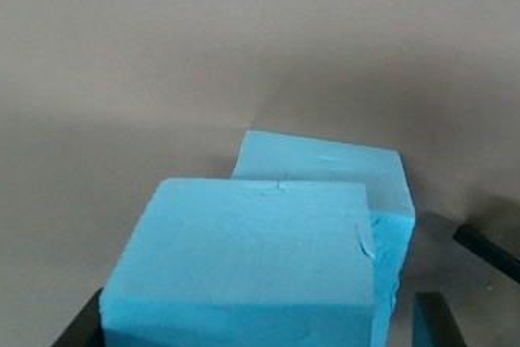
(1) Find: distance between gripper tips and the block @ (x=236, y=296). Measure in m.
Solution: approximately 0.033 meters
